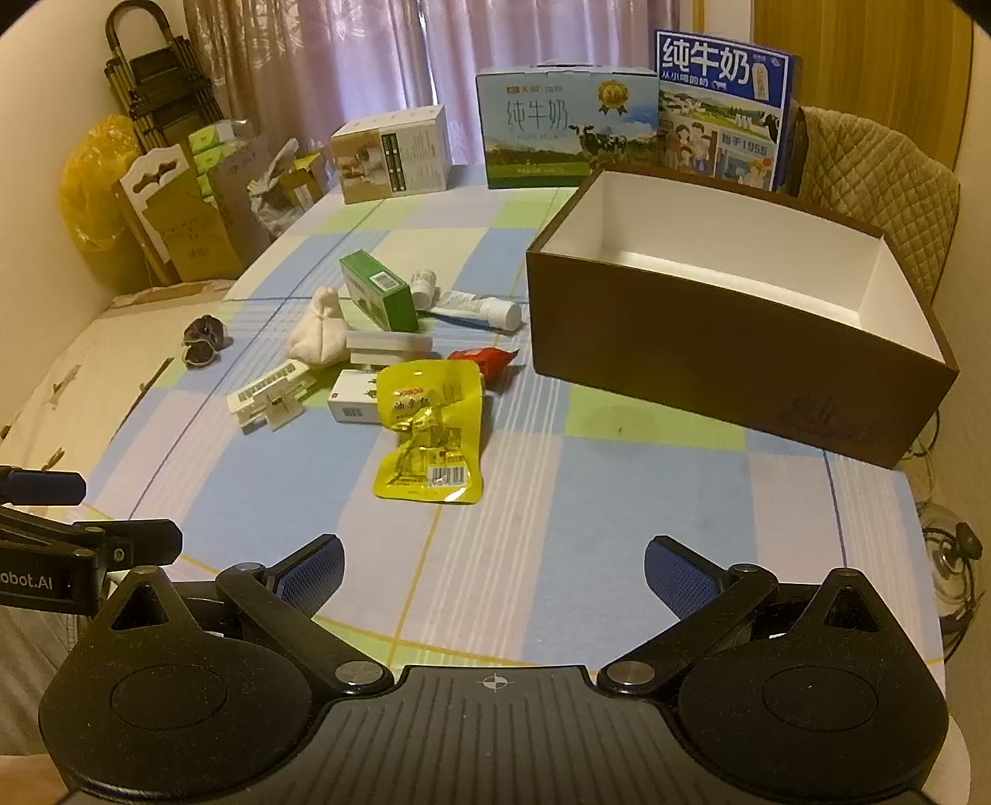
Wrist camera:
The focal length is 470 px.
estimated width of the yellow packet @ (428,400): 2.7 in
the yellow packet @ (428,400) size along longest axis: 4.2 in
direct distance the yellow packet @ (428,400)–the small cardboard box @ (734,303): 9.0 in
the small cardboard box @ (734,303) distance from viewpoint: 10.6 in
